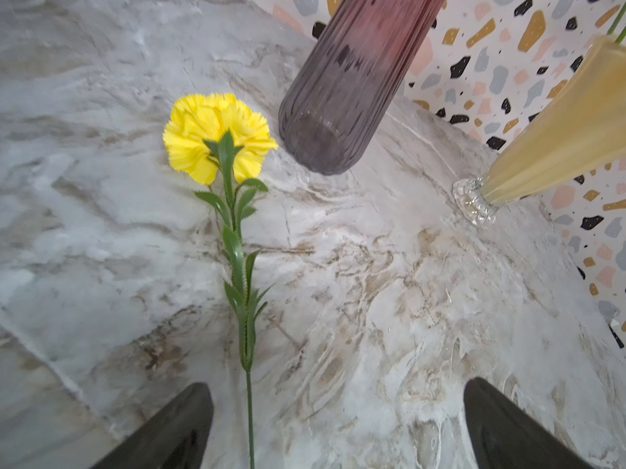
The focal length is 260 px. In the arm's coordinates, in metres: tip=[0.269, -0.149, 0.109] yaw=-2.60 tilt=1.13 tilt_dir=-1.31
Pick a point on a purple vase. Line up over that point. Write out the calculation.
Purple vase: at (342, 90)
Going straight down, the gripper lands at: (257, 408)
Error right in the picture ≈ 0.014 m
Error up in the picture ≈ 0.225 m
Picture right, in the arm's axes = (cos(yaw), sin(yaw)) = (cos(-2.60), sin(-2.60)) = (-0.857, -0.516)
Picture up, in the arm's axes = (-sin(yaw), cos(yaw)) = (0.516, -0.857)
Move = error right * picture right + error up * picture up = 0.014 * (-0.857, -0.516) + 0.225 * (0.516, -0.857) = (0.104, -0.200) m
Target = tip + move = (0.269, -0.149) + (0.104, -0.200) = (0.373, -0.349) m
Length of the move = sqrt(0.104^2 + (-0.200)^2) = 0.225 m
Lined up already (within 0.02 m)? 0.225 >= 0.02, so no
